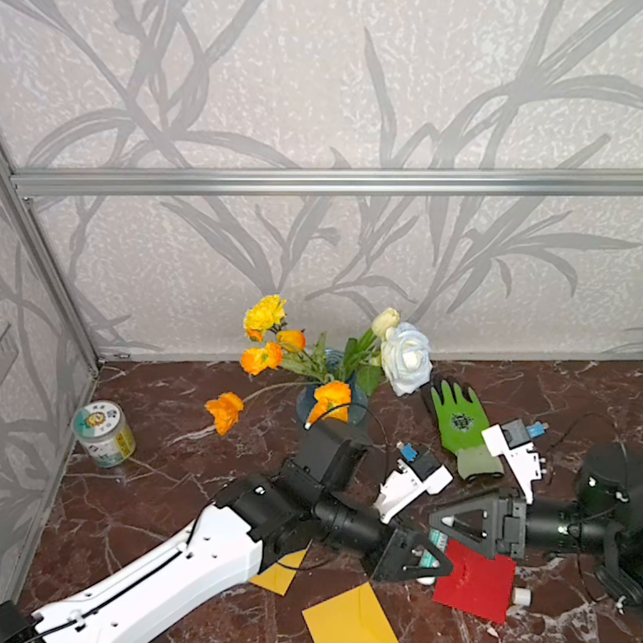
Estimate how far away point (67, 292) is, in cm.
111.4
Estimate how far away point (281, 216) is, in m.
1.032
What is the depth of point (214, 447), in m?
1.096
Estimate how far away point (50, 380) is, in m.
1.132
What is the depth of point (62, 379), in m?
1.175
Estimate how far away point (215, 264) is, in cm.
110.6
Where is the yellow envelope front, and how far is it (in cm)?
(352, 631), 88.6 cm
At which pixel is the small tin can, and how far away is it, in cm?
(101, 426), 101.5 cm
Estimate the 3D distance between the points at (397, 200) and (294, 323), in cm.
32.5
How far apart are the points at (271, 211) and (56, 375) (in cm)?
51.9
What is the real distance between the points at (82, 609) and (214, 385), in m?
0.777
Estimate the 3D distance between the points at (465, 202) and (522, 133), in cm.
13.6
